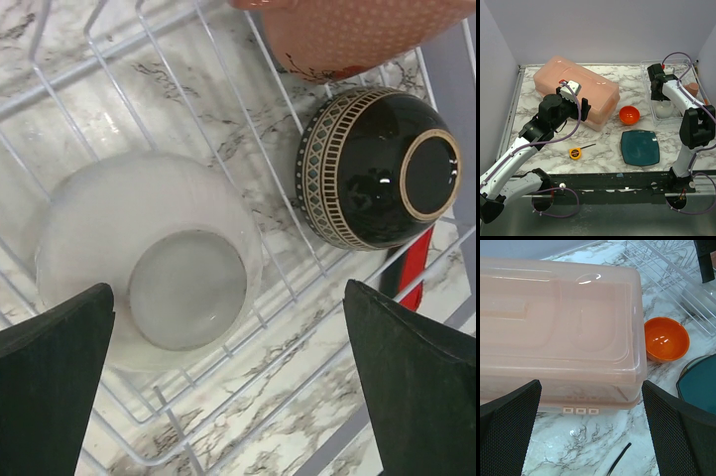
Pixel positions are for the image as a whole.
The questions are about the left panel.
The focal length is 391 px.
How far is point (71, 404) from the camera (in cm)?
11.1
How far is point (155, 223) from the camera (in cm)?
15.3
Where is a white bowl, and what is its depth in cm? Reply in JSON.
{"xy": [152, 263], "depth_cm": 14.4}
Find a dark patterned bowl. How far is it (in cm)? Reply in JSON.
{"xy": [380, 169], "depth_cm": 21.8}
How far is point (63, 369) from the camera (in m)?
0.11
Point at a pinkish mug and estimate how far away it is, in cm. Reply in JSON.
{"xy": [350, 30], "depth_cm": 18.5}
